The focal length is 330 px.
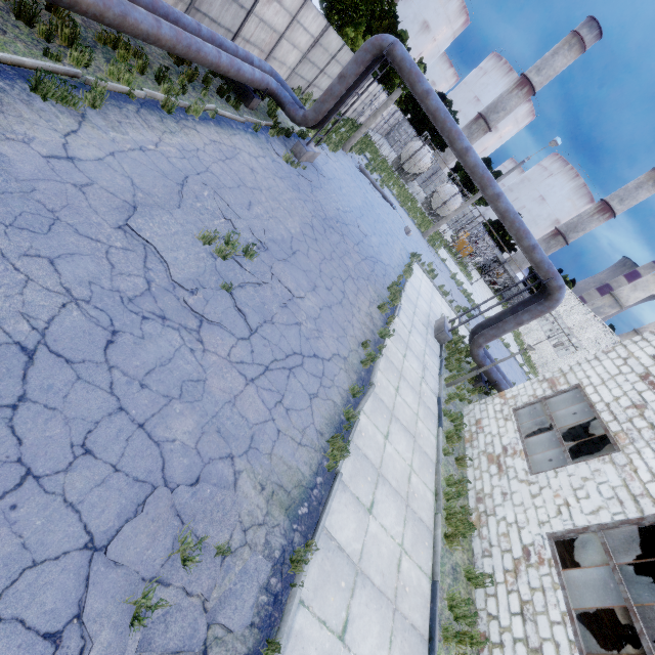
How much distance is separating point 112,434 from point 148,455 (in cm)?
49

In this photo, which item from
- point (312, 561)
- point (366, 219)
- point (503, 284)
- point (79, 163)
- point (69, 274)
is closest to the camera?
point (69, 274)

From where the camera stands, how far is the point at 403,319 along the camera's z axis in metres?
13.2

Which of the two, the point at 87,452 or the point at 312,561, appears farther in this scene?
the point at 312,561

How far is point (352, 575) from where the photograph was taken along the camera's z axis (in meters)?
5.24

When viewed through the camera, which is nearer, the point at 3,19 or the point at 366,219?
the point at 3,19

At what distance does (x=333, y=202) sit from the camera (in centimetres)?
1455

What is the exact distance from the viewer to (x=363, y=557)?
18.4 feet

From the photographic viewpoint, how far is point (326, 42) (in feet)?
59.8

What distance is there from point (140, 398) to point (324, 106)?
42.6 feet

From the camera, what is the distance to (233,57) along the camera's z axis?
34.0ft

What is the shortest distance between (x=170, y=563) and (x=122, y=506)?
824 mm

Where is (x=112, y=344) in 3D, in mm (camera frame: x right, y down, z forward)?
(-2863, 224, 4352)

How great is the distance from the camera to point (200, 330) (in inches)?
218

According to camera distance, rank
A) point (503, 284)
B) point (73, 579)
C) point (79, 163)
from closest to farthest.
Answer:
point (73, 579), point (79, 163), point (503, 284)

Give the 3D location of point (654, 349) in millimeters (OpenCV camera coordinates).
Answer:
(9329, 628, 9344)

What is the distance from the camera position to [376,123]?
40.2 meters

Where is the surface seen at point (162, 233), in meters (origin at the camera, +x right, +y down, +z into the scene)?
(-2.99, -1.70, 5.93)

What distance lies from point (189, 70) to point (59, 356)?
10143mm

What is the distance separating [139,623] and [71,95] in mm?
7971

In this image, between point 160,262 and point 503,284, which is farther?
point 503,284

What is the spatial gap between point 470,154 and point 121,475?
44.9 feet

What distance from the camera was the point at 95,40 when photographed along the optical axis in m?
7.63
